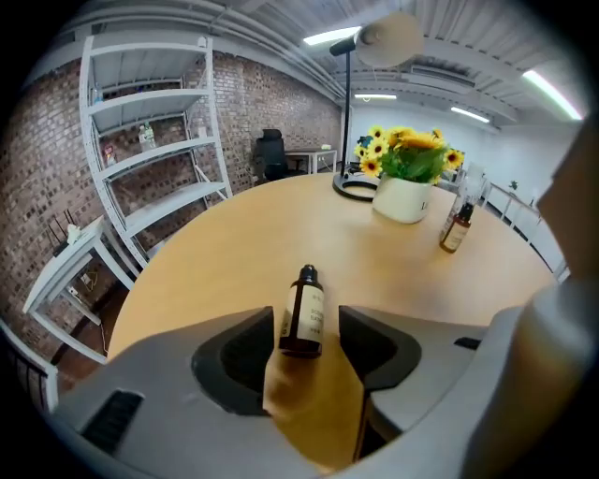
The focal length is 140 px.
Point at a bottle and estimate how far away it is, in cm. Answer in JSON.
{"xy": [300, 340], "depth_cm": 7.6}
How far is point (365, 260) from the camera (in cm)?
16.9
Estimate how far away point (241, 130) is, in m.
1.710
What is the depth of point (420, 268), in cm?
14.9
